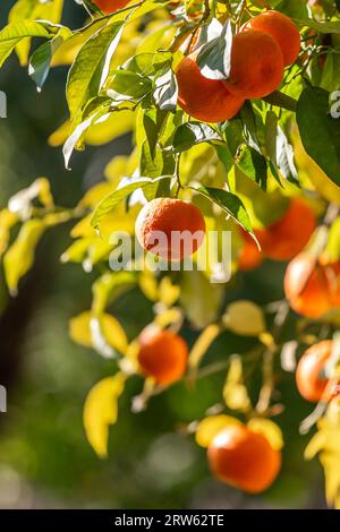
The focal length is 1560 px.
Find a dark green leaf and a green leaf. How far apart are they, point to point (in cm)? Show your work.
Dark green leaf: at (227, 204), depth ≈ 119.0 cm
Green leaf: at (91, 67), depth ≈ 120.4 cm
Gap across the image ≈ 14.9 cm
Depth gap = 120.4 − 119.0 = 1.4 cm
Straight-line distance = √(gap across the image² + depth gap²) = √(14.9² + 1.4²) = 15.0 cm
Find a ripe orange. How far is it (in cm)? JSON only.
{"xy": [244, 458], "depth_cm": 166.3}
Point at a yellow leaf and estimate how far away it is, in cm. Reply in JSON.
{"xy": [102, 411], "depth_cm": 181.2}
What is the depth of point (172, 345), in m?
1.728
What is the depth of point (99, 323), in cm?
176.4
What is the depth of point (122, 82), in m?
1.178
